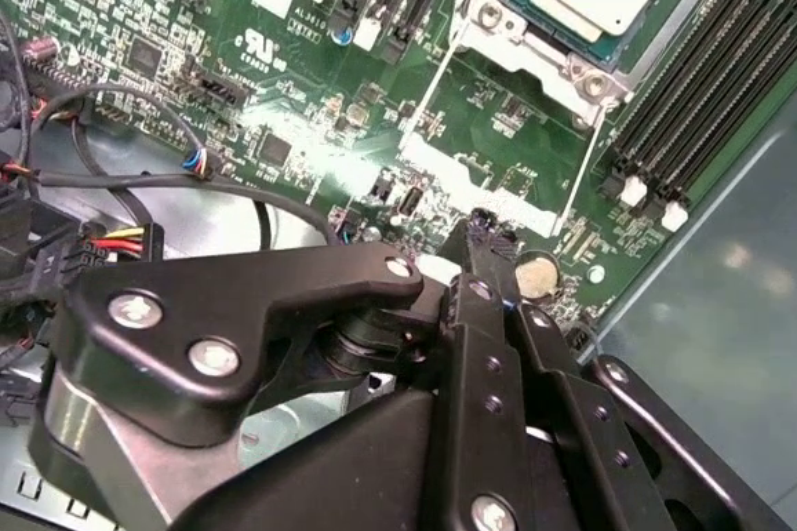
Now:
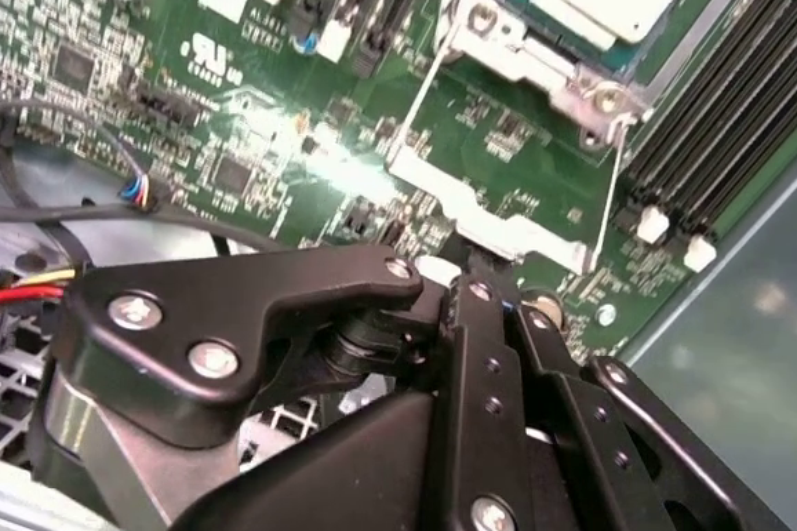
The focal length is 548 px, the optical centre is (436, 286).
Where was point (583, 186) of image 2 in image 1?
[575, 160]
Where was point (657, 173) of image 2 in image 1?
[638, 147]
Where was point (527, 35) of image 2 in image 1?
[527, 30]
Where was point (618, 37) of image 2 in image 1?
[603, 31]
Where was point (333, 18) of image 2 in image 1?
[364, 15]
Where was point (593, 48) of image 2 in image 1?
[583, 40]
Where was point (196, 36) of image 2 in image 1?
[248, 31]
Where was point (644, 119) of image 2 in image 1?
[626, 101]
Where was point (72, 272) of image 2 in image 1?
[141, 230]
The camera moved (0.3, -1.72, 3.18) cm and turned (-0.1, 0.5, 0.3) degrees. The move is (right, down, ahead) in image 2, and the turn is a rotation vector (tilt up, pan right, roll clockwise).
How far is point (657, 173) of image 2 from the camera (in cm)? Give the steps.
Same point in image 1: (638, 147)
Lens distortion: small
Corrected for the turn = (638, 147) rotated by (0.1, -0.5, -0.3) degrees = (632, 145)
Parallax in y = 145 - 173 = -28 px
Pixels from centre = 145 - 286 = -141 px
Depth = (focal length * move down - pixels from centre * move ahead) / parallax = (548 * (-1.72) - (-141) * 3.18) / (-28) = (-942.56 - (-448.38)) / (-28) = -494.18 / (-28) = 17.6 cm
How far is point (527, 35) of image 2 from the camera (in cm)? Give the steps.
Same point in image 1: (527, 30)
Lens distortion: small
Corrected for the turn = (527, 30) rotated by (0.1, -0.5, -0.3) degrees = (521, 29)
Parallax in x = 521 - 527 = -6 px, too small to triangulate
Depth by eye ≈ 16.3 cm
